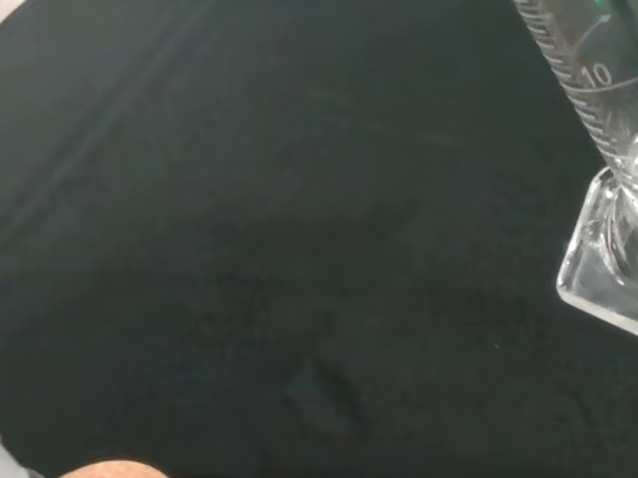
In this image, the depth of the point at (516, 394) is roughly 29 centimetres.
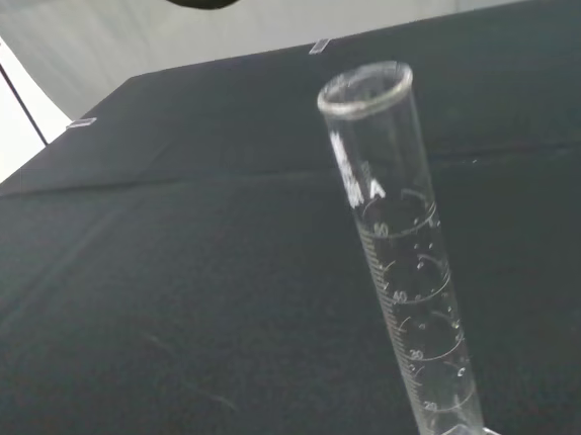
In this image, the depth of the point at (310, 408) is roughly 35 centimetres.
